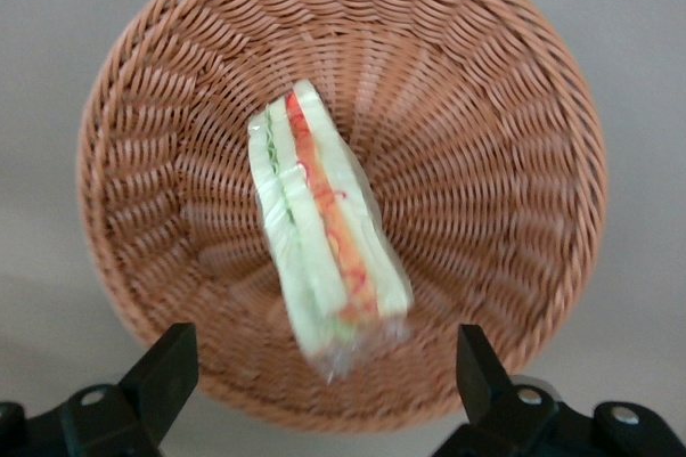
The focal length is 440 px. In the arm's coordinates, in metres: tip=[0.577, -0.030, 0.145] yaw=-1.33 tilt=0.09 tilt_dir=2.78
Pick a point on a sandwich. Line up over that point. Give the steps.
Sandwich: pixel (324, 231)
Going straight down, the gripper lands at: (335, 308)
Offset right in the image: about -0.007 m
Offset up in the image: about 0.024 m
Image right, in the arm's axes = (cos(yaw), sin(yaw)) = (cos(-1.33), sin(-1.33)) = (0.238, -0.971)
Image up, in the arm's axes = (-sin(yaw), cos(yaw)) = (0.971, 0.238)
Move = offset right * image right + offset up * image up = -0.007 * (0.238, -0.971) + 0.024 * (0.971, 0.238) = (0.022, 0.013) m
Goal = tip + move = (0.577, -0.030) + (0.022, 0.013) = (0.599, -0.017) m
Distance to move = sqrt(0.022^2 + 0.013^2) = 0.026 m
Already lined up (within 0.02 m)? 0.026 >= 0.02, so no
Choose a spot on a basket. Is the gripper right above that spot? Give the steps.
Basket: pixel (486, 81)
Going straight down, the gripper lands at: (335, 308)
Offset right in the image: about 0.080 m
Offset up in the image: about 0.090 m
Image right, in the arm's axes = (cos(yaw), sin(yaw)) = (cos(-1.33), sin(-1.33)) = (0.238, -0.971)
Image up, in the arm's axes = (-sin(yaw), cos(yaw)) = (0.971, 0.238)
Move = offset right * image right + offset up * image up = 0.080 * (0.238, -0.971) + 0.090 * (0.971, 0.238) = (0.106, -0.056) m
Goal = tip + move = (0.577, -0.030) + (0.106, -0.056) = (0.683, -0.086) m
Distance to move = sqrt(0.106^2 + (-0.056)^2) = 0.120 m
Lined up (within 0.02 m)? 0.120 >= 0.02, so no
